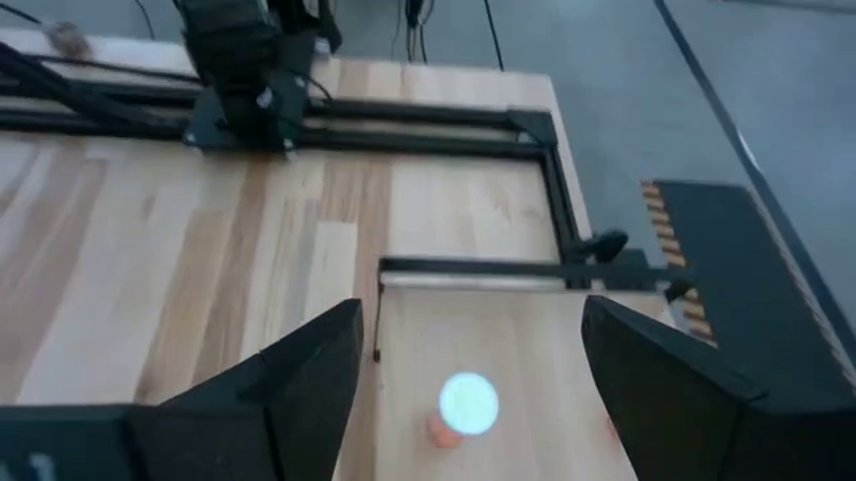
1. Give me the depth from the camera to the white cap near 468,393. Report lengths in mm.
191 mm
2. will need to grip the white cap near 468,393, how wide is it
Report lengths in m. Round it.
0.03 m
